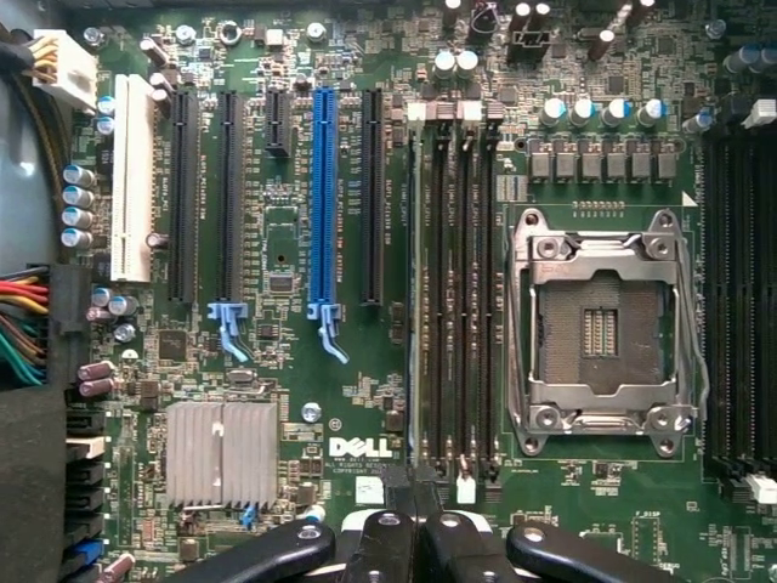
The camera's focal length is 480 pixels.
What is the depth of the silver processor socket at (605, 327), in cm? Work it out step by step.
Physical size ≈ 8.4 cm
Edges: (604, 433), (606, 232)
Apparent size = √((606 - 604)² + (433 - 232)²) = 201 px
Distance = focal length × physical size / apparent size = 480 × 8.4 / 201 = 20.1 cm
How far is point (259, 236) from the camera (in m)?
0.21
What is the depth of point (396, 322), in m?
0.20
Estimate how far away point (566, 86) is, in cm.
20.5
